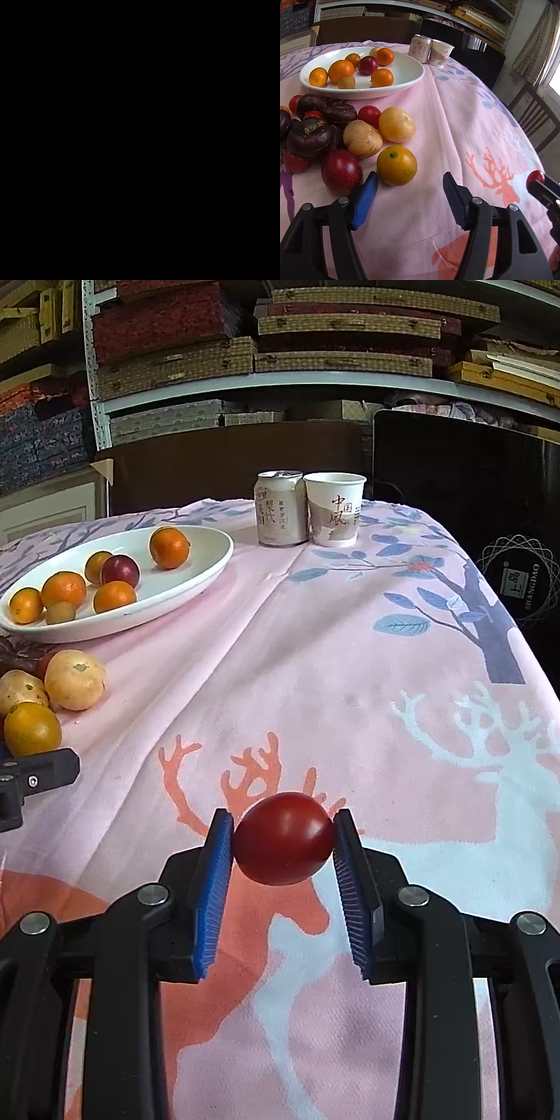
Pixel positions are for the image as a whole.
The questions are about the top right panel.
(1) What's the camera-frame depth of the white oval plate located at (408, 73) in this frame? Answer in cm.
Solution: 26.1 centimetres
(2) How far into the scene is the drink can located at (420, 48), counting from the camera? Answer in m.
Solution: 0.324 metres
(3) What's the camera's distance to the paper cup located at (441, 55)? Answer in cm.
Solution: 34.4 centimetres
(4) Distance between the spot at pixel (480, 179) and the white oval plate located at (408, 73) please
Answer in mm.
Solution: 245 millimetres
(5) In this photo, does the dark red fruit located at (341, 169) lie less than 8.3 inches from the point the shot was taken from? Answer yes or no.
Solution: yes
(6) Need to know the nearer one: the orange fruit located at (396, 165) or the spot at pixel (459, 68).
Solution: the orange fruit located at (396, 165)
